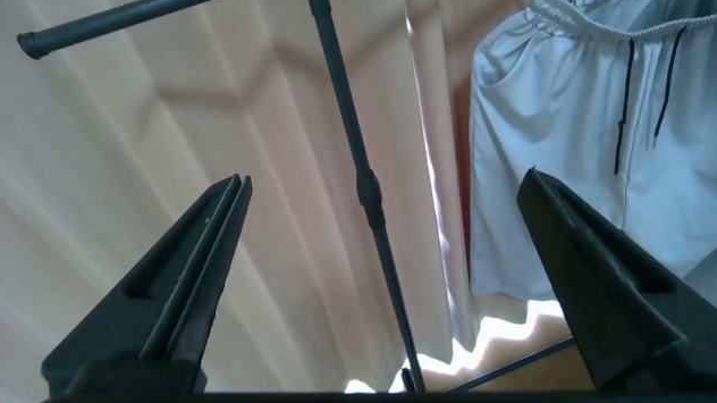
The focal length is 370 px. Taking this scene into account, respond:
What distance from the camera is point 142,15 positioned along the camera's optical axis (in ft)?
1.168

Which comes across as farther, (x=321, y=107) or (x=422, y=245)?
(x=422, y=245)

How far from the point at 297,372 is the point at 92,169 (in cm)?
69.9

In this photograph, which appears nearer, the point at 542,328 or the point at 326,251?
the point at 326,251

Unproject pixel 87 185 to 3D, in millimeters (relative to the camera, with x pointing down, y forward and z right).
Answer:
(-25, 581, -428)

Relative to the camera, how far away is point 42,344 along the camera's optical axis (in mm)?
731

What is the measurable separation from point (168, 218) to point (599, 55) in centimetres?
74.3

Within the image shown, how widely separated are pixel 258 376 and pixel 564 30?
3.373ft

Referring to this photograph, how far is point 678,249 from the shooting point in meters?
0.633

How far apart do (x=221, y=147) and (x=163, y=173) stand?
106 millimetres

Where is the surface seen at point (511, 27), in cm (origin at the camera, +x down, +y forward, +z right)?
(-25.3, 54.3, 22.2)

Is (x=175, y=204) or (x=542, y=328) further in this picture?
(x=542, y=328)

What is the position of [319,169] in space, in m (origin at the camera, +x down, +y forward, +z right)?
(-0.056, 0.660, -0.070)

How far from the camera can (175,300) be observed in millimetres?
103

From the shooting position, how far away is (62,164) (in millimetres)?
551

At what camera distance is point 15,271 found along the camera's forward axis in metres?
0.633

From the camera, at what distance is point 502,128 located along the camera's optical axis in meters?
0.652

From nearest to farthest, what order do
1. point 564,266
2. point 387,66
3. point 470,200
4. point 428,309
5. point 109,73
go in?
point 564,266 → point 109,73 → point 387,66 → point 470,200 → point 428,309

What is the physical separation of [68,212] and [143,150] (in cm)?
15.6

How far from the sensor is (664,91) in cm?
51.8

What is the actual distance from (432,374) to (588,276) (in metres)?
1.107

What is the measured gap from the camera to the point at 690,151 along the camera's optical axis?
0.565 metres

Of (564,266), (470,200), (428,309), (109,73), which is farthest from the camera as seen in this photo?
(428,309)
